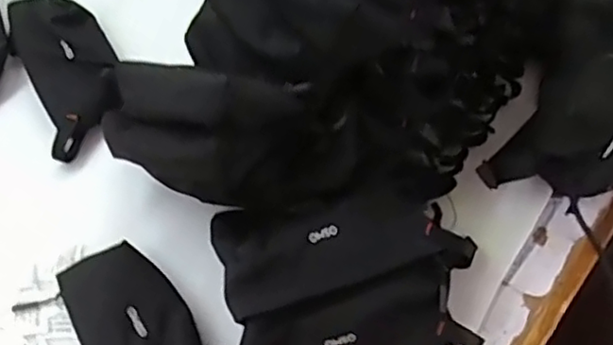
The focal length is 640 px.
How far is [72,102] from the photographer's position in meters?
0.658

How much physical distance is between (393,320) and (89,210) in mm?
318

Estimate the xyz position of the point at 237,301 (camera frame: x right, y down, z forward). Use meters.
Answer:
(-0.056, 0.105, 0.512)

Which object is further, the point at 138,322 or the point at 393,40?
the point at 138,322

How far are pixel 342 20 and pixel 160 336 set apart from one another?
31.1 cm

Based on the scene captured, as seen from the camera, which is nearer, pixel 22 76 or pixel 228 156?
pixel 228 156

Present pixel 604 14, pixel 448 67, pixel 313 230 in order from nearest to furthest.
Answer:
pixel 313 230 → pixel 448 67 → pixel 604 14

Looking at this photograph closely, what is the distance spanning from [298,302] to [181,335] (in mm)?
118

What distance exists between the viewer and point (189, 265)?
2.070 ft

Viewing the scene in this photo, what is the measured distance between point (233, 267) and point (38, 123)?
0.293m

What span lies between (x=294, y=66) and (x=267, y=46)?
0.028m

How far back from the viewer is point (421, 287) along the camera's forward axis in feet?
1.810

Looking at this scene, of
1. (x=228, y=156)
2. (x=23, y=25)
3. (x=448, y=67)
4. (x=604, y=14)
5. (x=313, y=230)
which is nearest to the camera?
(x=228, y=156)

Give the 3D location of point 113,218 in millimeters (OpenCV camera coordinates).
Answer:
(-197, 47, 636)

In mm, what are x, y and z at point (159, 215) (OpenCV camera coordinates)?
(-152, 45, 646)

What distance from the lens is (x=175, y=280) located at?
0.622 metres

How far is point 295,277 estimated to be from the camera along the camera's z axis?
0.533 metres

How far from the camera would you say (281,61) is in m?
0.493

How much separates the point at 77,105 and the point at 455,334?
43.7cm

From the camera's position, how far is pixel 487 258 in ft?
2.155

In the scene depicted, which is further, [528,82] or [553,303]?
[528,82]

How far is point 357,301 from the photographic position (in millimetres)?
542

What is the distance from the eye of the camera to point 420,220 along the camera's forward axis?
22.93 inches
